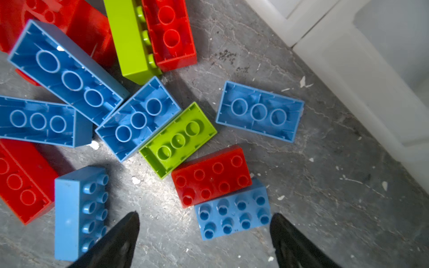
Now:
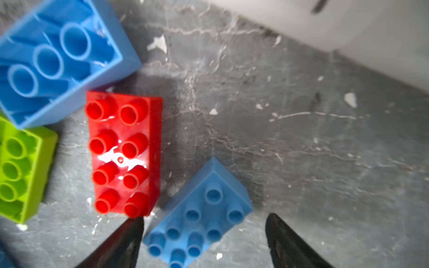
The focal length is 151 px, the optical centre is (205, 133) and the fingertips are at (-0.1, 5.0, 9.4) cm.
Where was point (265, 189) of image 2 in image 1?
[321, 220]
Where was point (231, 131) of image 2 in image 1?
[316, 175]
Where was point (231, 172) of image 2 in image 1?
[305, 200]
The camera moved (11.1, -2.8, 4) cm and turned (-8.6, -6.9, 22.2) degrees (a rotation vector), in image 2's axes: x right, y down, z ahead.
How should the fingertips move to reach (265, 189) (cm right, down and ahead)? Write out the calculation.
Same point in image 1: (321, 220)
Lens distortion: small
With the camera's turn undone = (321, 220) rotated by (8.6, 6.9, -22.2) degrees = (368, 145)
Disparity in x = 368 - 265 = 103 px
Pixels from centre = 368 - 205 = 163 px
Depth = (focal length * move right - pixels from centre * move ahead) / disparity = (151 * 11.1 - 163 * 4) / 103 = (1676.1 - 652) / 103 = 1024.1 / 103 = 9.9 cm
Right of the camera: about 4.0 cm
Down from the camera: about 3.5 cm
From the fingertips = (right, down, depth) - fingertips = (4.0, 3.5, 9.9) - (-0.1, 5.0, 9.4) = (4.1, -1.5, 0.5) cm
Between the fingers? maybe
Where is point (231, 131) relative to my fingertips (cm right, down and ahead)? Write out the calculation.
Same point in image 1: (316, 175)
Lens distortion: small
With the camera's turn undone = (316, 175) rotated by (8.6, 6.9, -22.2) degrees = (350, 103)
Disparity in x = 350 - 231 = 119 px
Pixels from centre = 350 - 205 = 145 px
Depth = (focal length * move right - pixels from centre * move ahead) / disparity = (151 * 11.1 - 145 * 4) / 119 = (1676.1 - 580) / 119 = 1096.1 / 119 = 9.2 cm
Right of the camera = (x - centre x) * depth / focal length = (231 - 205) * 9.2 / 151 = 1.6 cm
Down from the camera = (y - centre y) * depth / focal length = (131 - 133) * 9.2 / 151 = -0.1 cm
From the fingertips = (right, down, depth) - fingertips = (1.6, -0.1, 9.2) - (-0.1, 5.0, 9.4) = (1.7, -5.1, -0.2) cm
Between the fingers? no
